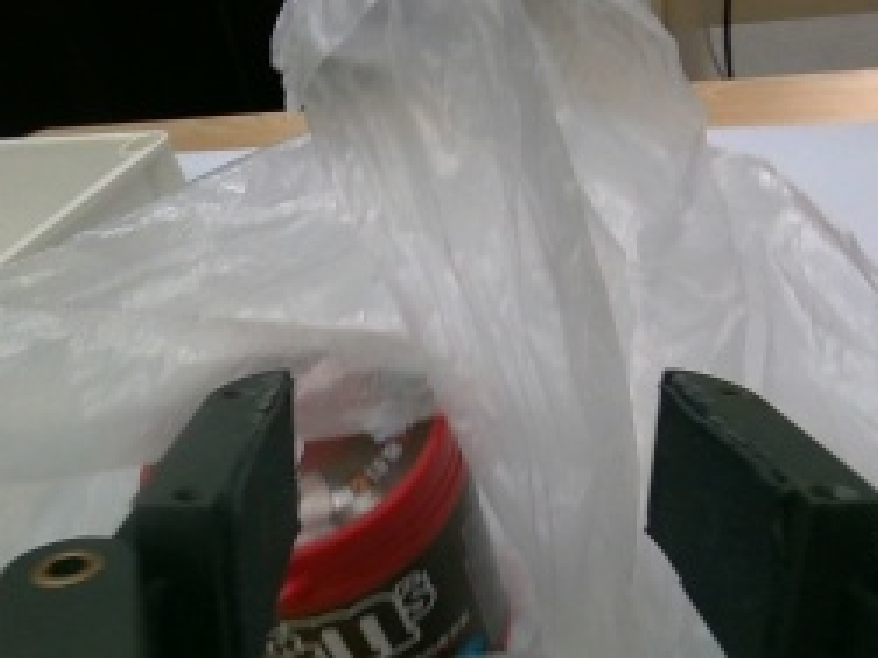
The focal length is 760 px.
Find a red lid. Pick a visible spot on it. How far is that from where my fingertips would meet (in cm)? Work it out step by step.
Where the fingertips would meet: at (492, 449), depth ≈ 11.2 cm
Red lid: at (365, 554), depth ≈ 13.3 cm
Ahead = object depth - fingertip depth = 13.3 - 11.2 = 2.1 cm
Right of the fingertips ≈ -2.0 cm
Down from the fingertips ≈ 2.0 cm
Straight-line distance = √(ahead² + right² + down²) = √(2.1² + (-2.0)² + 2.0²) = 3.5 cm
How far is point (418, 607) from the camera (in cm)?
14.6
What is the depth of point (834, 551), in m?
0.071
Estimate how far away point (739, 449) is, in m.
0.081
